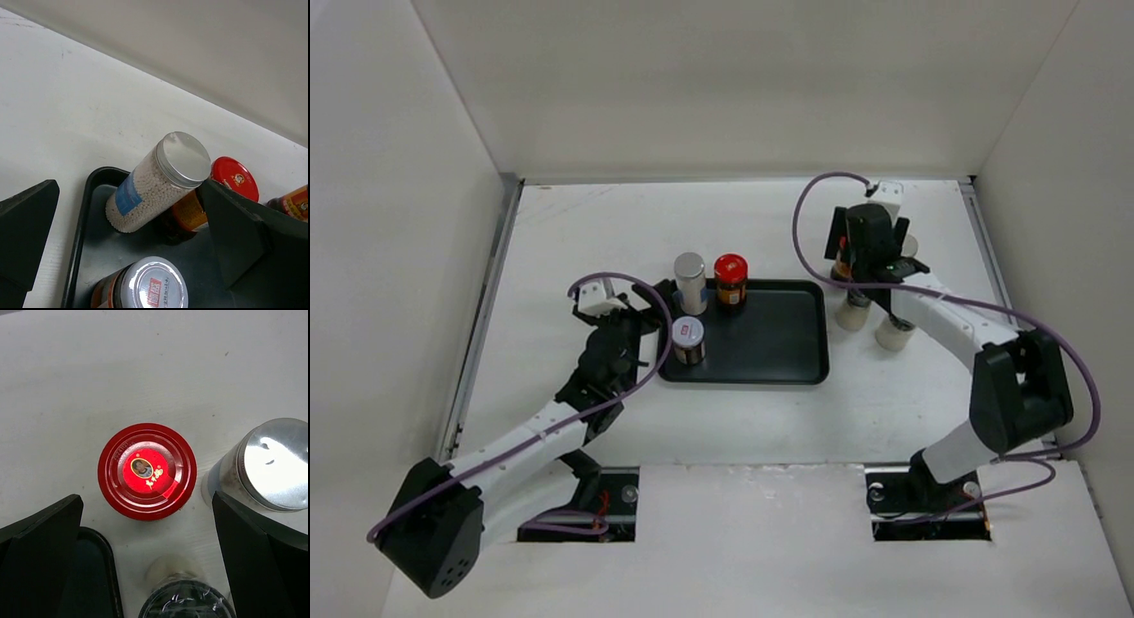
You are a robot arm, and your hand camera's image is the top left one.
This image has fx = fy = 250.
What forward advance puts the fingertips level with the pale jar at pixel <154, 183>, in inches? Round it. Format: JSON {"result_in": 2}
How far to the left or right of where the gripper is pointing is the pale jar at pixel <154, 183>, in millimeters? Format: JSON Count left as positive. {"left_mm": -22}
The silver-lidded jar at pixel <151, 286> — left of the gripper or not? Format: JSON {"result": false}
